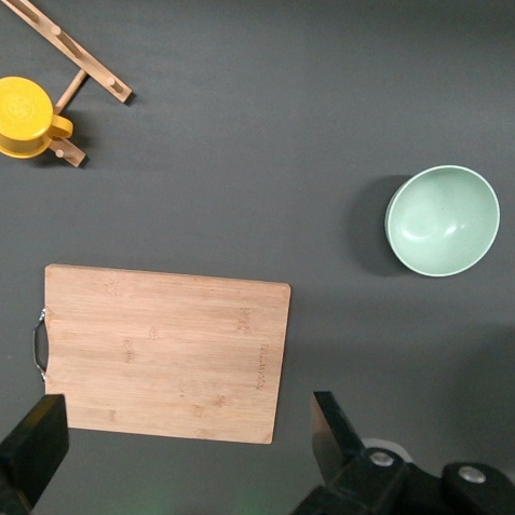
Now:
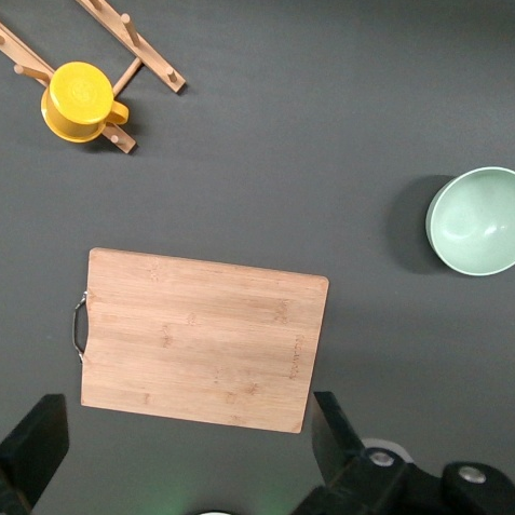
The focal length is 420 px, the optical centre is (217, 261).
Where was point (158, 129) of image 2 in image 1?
[108, 140]
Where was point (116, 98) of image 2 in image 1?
[60, 112]
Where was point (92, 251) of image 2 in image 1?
[47, 267]
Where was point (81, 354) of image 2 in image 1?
[43, 373]
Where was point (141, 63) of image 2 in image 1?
[86, 74]
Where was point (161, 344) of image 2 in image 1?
[124, 360]
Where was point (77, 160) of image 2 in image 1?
[26, 175]
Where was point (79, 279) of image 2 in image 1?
[36, 296]
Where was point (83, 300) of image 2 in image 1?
[42, 318]
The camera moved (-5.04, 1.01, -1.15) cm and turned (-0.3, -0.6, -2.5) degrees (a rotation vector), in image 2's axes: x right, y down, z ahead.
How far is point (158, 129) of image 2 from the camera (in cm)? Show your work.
In image 1: (108, 140)
Lens distortion: small
Without the rotation = (108, 140) rotated by (0.3, 0.6, 2.5) degrees = (118, 133)
Shift in x = 118 - 158 = -40 px
Pixels from centre = 118 - 217 = -99 px
Depth = (focal length * move right - pixels from centre * move ahead) / shift = (420 * (-5.04) - (-99) * (-1.15)) / (-40) = (-2116.8 - 113.85) / (-40) = -2230.65 / (-40) = 55.8 cm
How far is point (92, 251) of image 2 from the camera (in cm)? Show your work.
In image 1: (47, 267)
Lens distortion: small
Without the rotation = (47, 267) rotated by (0.3, 0.6, 2.5) degrees = (52, 257)
Shift in x = 52 - 92 = -40 px
Pixels from centre = 52 - 217 = -165 px
Depth = (focal length * move right - pixels from centre * move ahead) / shift = (420 * (-5.04) - (-165) * (-1.15)) / (-40) = (-2116.8 - 189.75) / (-40) = -2306.55 / (-40) = 57.7 cm
